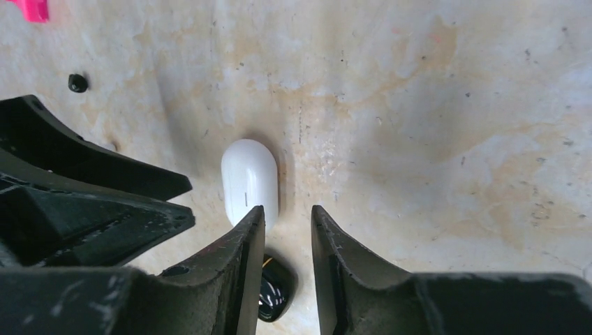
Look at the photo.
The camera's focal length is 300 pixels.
Q: How much farther away does point [128, 79] sit than point [391, 200]? (in centimeters)
A: around 10.4 cm
Q: How much distance lies between point [467, 170] and point [539, 268], point to point? (in centimeters)
A: around 5.2 cm
Q: Can you tell how far point [197, 162] is from the camera? (in centimeters)
A: around 24.6 cm
Q: Depth of point [467, 170] from the viewer? (in centimeters)
A: around 13.4 cm
Q: Checking: how far is point [539, 268] from my camera right now? (in centimeters)
A: around 13.1 cm
Q: I need to know if point [368, 96] is closer than 9.7 cm to the camera.
A: no
Q: Depth reading at point [353, 138]? (in centimeters)
A: around 16.1 cm
